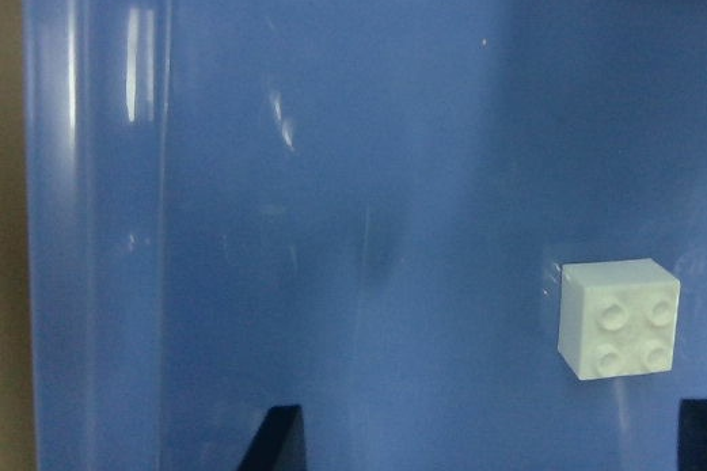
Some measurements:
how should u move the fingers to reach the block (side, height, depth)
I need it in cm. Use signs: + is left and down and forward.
[-4.2, -2.0, 3.1]
